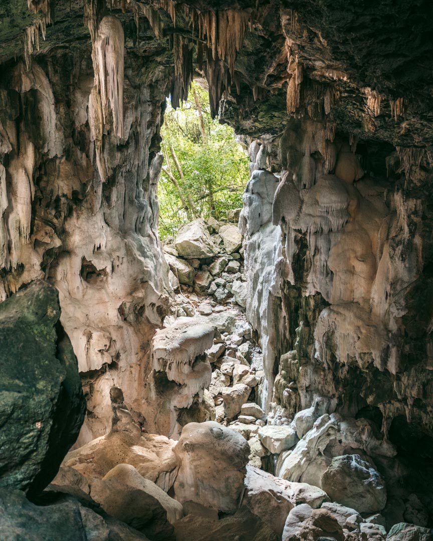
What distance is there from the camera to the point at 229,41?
4195 mm

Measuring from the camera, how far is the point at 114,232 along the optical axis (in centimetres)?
785

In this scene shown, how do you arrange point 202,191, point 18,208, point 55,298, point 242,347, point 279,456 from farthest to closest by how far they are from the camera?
point 202,191 > point 242,347 > point 279,456 > point 18,208 > point 55,298

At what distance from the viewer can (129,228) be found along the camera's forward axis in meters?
8.23

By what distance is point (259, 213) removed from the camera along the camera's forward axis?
10.4 metres

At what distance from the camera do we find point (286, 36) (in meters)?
4.08

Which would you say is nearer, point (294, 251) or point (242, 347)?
point (294, 251)

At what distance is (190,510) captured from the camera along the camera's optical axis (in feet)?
15.9

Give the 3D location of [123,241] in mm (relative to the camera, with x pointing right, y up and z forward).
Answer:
(-1552, 489, 7941)

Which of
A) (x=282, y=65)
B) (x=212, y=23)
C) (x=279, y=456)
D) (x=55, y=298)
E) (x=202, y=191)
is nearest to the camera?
(x=55, y=298)

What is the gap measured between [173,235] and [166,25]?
9729 millimetres

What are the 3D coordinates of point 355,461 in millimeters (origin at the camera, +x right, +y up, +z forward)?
(2013, -2760, 6887)

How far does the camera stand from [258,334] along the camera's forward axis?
1071 cm

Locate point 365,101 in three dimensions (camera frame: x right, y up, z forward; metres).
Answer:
(1.72, 1.96, 5.52)

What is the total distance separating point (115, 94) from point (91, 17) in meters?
0.73

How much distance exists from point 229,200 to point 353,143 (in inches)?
294

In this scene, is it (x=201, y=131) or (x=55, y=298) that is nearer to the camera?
(x=55, y=298)

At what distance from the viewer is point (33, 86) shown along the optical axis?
648 centimetres

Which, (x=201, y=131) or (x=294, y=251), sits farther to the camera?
(x=201, y=131)

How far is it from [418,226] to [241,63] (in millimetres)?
3223

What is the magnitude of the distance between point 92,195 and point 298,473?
17.6ft

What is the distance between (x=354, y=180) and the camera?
772 centimetres

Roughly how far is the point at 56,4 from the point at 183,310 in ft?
26.4
